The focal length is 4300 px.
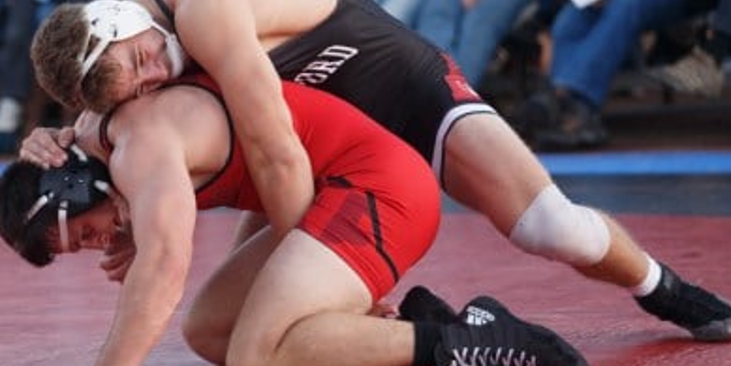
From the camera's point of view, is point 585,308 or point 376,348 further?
point 585,308

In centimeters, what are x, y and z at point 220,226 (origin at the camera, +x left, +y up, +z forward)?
(43, -13, 1292)

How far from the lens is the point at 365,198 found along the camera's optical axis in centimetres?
765

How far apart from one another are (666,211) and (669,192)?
3.30ft

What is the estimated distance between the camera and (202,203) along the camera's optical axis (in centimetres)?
786

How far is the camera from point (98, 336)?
8.74 meters

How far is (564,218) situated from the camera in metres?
7.81

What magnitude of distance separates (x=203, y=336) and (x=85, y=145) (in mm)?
622

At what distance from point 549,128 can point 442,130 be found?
25.6ft

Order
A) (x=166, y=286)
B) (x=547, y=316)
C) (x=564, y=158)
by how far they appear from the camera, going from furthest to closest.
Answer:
(x=564, y=158) > (x=547, y=316) > (x=166, y=286)

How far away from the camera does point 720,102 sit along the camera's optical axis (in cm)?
1934

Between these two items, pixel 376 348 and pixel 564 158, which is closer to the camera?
pixel 376 348

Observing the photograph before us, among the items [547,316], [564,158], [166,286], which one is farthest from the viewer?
[564,158]

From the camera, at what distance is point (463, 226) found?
40.5 ft

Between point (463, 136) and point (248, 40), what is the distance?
31.2 inches

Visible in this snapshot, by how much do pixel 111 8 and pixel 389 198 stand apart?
636 mm

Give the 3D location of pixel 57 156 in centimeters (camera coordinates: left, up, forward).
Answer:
(53, 5, 743)

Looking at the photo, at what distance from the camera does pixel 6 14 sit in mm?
18037

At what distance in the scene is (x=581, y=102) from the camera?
52.1 ft

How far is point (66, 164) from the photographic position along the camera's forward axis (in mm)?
7400

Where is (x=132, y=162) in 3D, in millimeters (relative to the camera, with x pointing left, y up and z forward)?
(391, 35, 7219)

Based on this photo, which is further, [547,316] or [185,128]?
[547,316]

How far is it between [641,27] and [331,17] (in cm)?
758
